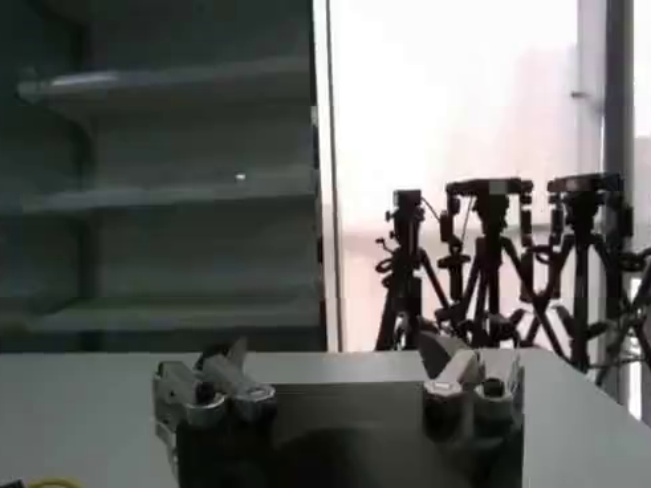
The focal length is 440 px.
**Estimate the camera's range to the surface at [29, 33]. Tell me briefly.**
In camera coordinates, the surface at [29, 33] has a depth of 138.4 cm.

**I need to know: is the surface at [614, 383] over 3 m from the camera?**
nope

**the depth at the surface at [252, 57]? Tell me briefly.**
The z-distance from the camera to the surface at [252, 57] is 158.7 cm.

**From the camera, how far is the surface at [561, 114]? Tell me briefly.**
From the lens, the surface at [561, 114] is about 168.0 cm away.

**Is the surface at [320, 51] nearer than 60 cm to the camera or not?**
nope

